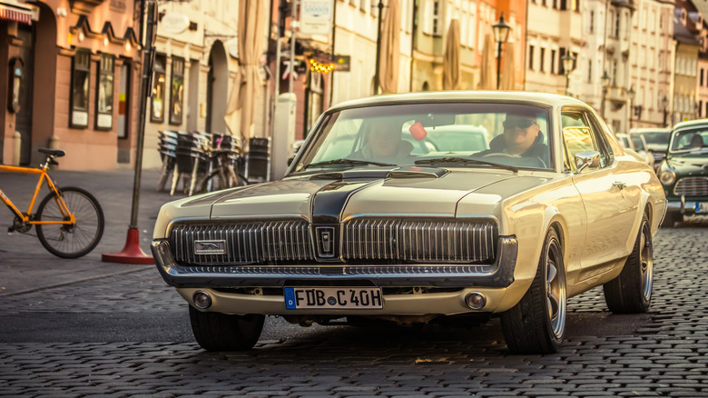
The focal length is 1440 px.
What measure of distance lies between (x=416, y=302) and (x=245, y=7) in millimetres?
21733

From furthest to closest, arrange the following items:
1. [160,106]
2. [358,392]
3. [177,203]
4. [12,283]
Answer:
[160,106], [12,283], [177,203], [358,392]

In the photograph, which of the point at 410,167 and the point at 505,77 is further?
the point at 505,77

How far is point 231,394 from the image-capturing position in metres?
6.52

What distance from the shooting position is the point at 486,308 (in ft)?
23.4

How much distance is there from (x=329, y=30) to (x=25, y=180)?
17.1m

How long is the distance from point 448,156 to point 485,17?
236 ft

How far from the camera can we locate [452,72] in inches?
1831

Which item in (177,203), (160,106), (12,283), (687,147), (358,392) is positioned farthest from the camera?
(160,106)

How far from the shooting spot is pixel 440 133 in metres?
8.73

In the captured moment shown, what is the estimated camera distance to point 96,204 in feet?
46.9

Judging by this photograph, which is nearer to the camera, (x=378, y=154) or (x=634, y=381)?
(x=634, y=381)

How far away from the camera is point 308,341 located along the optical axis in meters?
8.66

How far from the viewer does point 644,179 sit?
10453mm

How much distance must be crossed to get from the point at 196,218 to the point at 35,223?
6594 mm

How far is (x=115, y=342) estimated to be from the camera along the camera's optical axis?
860cm

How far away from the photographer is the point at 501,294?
7121 millimetres

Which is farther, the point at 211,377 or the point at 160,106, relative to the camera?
the point at 160,106

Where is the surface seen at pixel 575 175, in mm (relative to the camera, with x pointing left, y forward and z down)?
(-1332, 8680, -139)

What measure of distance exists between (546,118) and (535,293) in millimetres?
1653

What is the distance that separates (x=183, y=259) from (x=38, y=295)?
3.90 m

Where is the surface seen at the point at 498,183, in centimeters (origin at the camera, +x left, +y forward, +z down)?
(-78, 779, -9)

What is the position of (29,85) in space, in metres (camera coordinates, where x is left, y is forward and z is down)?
(7.08, 31.42, -2.46)
